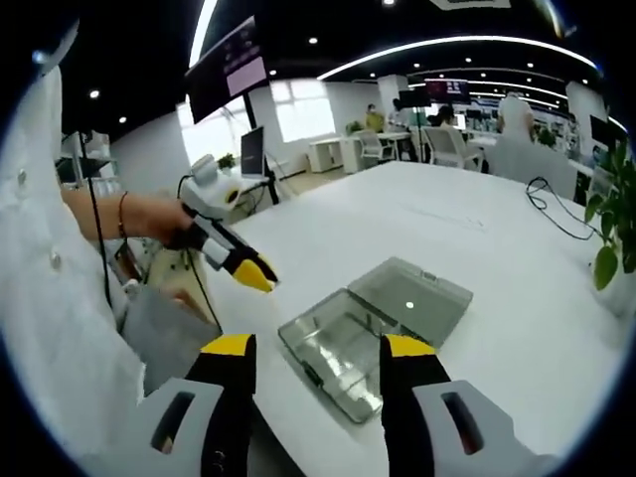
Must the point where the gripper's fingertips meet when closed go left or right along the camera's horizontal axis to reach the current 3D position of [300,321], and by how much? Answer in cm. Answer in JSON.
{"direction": "left", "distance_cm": 2.9}

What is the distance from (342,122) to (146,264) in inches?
228.11

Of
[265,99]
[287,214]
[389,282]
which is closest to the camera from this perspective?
[389,282]

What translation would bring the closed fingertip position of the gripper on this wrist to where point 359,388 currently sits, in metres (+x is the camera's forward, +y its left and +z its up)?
(0.080, -0.044, -0.112)

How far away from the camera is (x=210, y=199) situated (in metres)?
0.24

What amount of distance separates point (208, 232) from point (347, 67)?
19.136ft

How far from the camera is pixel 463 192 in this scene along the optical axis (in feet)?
2.04

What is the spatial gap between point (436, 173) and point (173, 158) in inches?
190.67

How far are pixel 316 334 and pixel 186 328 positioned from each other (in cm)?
20.4

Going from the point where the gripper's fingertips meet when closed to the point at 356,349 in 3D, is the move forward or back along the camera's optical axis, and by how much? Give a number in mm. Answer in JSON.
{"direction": "forward", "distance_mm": 131}

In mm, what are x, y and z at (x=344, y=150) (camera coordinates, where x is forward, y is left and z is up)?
(3833, -498, 1818)

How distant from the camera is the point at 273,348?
0.28 metres

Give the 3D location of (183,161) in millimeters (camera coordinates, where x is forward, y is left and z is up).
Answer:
(3667, 2972, 1791)

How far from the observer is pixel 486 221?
43.6 centimetres

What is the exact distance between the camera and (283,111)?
173.70 inches

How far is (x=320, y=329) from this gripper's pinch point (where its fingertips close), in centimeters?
18.5

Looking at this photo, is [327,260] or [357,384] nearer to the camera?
[357,384]

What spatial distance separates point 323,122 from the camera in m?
4.97

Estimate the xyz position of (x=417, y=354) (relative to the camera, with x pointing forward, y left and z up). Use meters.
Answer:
(0.081, -0.046, -0.052)

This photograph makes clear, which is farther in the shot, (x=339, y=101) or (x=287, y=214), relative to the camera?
(x=339, y=101)

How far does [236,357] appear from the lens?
3.03 inches

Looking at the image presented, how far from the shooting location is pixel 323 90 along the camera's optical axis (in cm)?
465.6

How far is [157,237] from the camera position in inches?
9.37

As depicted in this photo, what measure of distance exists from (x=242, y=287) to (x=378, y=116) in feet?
14.91

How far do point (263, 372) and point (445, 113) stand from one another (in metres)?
2.25

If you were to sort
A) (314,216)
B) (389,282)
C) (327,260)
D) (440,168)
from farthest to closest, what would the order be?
(440,168), (314,216), (327,260), (389,282)

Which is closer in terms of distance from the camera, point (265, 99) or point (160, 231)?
point (160, 231)
